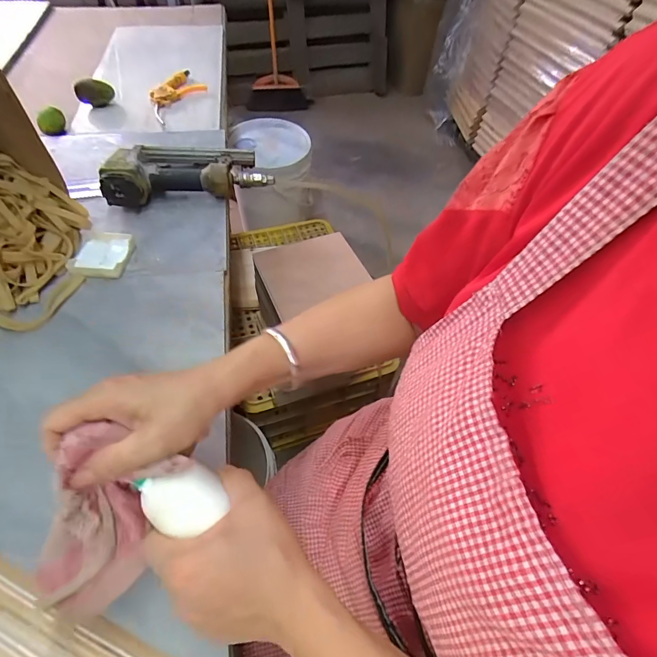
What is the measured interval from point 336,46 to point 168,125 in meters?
1.920

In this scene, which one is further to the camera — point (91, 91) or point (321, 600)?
point (91, 91)

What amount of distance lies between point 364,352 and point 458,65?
189.8cm

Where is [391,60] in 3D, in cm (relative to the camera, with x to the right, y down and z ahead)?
(37.0, -158.6, 224.3)

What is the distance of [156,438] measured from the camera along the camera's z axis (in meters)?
0.269

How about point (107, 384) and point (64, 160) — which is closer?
point (107, 384)

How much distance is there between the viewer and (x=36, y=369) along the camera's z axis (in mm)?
456

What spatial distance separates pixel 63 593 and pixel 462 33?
212.9cm

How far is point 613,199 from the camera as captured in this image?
0.185 m

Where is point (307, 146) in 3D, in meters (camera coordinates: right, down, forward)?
(-0.070, -0.621, 1.297)

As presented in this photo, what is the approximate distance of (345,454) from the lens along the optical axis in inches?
18.09

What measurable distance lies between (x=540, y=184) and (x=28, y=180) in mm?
621

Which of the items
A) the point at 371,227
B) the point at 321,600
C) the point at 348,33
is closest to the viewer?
the point at 321,600

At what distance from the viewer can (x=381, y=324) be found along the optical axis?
37.3 cm

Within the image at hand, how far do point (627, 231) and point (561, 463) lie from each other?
0.366 feet

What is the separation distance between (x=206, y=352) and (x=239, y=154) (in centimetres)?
39.6

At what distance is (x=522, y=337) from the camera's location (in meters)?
0.204

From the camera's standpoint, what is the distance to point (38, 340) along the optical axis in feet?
1.538

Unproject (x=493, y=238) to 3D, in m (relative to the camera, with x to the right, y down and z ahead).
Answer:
(0.114, -0.062, 0.262)

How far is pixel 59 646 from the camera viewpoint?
29.8 cm

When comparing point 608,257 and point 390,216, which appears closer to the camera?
point 608,257

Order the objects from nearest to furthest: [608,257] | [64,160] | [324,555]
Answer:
[608,257]
[324,555]
[64,160]

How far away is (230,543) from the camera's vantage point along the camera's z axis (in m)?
0.256
